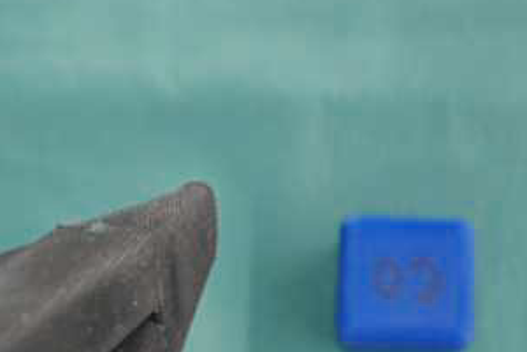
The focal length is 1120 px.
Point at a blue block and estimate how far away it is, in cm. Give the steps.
Location: (403, 280)
Edges: (403, 351), (409, 217)
Size in the image = √((409 - 403)² + (351 - 217)²) = 134 px
Actual size ≈ 3.8 cm
Distance from the camera = focal length × actual size / size in the image = 1120 × 3.8 / 134 = 31.8 cm
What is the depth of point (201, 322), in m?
0.36
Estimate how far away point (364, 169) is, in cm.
37.0
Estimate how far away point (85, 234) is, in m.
0.13
